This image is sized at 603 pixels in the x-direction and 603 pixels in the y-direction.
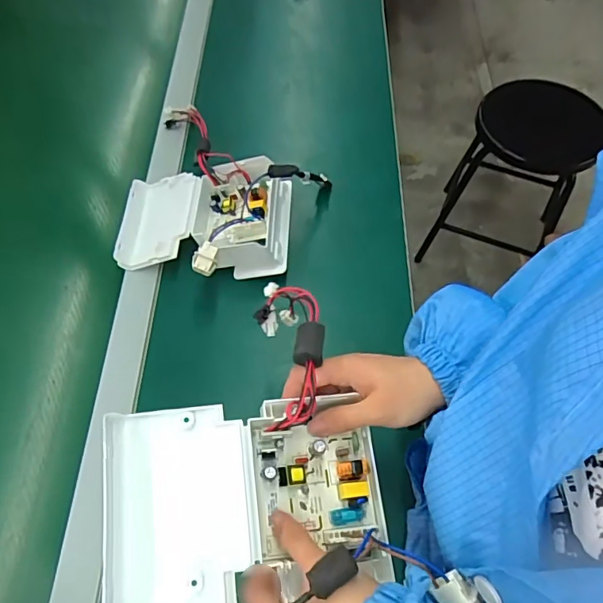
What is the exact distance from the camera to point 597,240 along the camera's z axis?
258 mm

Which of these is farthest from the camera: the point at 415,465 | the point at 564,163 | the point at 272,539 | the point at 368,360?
the point at 564,163

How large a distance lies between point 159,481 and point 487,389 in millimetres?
216

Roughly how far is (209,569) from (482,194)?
167.9cm

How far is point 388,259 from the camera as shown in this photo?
637mm

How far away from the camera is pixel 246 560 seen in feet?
0.965

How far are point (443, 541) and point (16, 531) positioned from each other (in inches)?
15.54

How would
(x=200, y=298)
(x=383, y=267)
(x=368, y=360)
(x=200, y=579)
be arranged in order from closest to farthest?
(x=200, y=579) < (x=368, y=360) < (x=200, y=298) < (x=383, y=267)

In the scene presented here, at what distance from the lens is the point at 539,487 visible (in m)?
0.202

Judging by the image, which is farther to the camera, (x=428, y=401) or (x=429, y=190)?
(x=429, y=190)

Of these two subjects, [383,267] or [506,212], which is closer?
[383,267]

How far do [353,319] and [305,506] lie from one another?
0.936 ft

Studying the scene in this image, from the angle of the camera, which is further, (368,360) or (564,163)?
(564,163)

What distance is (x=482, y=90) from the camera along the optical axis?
2210 millimetres

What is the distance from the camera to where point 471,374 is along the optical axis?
0.296 metres

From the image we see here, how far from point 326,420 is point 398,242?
0.356 metres

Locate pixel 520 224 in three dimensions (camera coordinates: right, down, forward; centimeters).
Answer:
(73.3, -24.9, 169.7)

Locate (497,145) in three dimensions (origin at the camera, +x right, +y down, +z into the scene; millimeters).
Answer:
(484, -381, 1275)

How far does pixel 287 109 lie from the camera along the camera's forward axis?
789 mm

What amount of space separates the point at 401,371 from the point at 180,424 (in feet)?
0.517

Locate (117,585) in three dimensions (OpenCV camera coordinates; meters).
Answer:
(-0.111, 0.172, 0.279)

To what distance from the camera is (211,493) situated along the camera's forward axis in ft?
1.024

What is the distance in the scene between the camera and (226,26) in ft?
2.974
